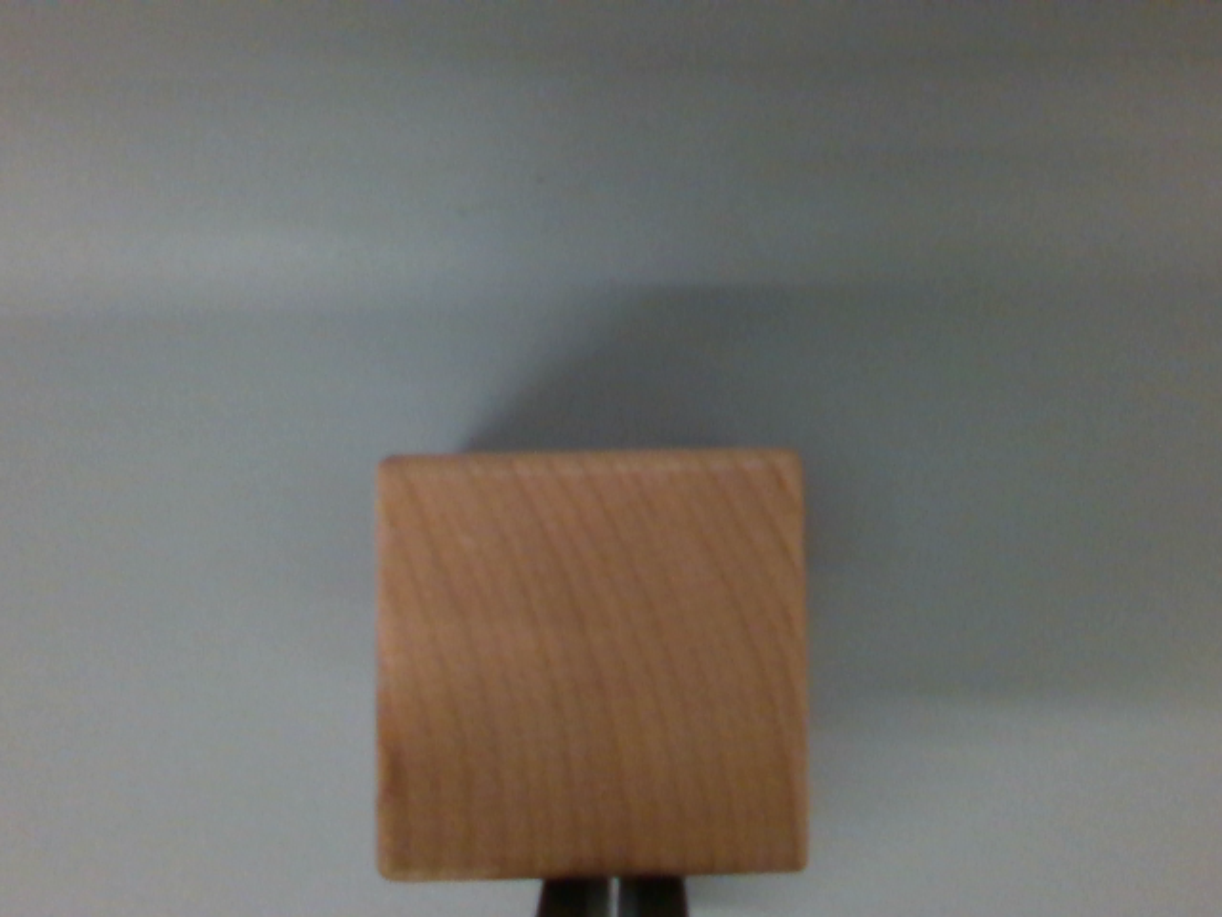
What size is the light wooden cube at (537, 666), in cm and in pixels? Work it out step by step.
Real size ~ 4.3 cm
Opposite edges: (377, 669), (806, 661)
Apparent size = sqrt((806 - 377)**2 + (669 - 661)**2) = 429 px
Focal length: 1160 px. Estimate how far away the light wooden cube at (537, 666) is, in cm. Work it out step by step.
Depth = focal length * real size / apparent size = 1160 * 4.3 / 429 = 11.6 cm
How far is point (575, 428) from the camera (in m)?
0.161
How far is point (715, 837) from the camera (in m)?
0.118
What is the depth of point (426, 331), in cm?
16.1
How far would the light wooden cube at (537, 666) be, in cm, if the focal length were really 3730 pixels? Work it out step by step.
Depth = focal length * real size / apparent size = 3730 * 4.3 / 429 = 37.4 cm
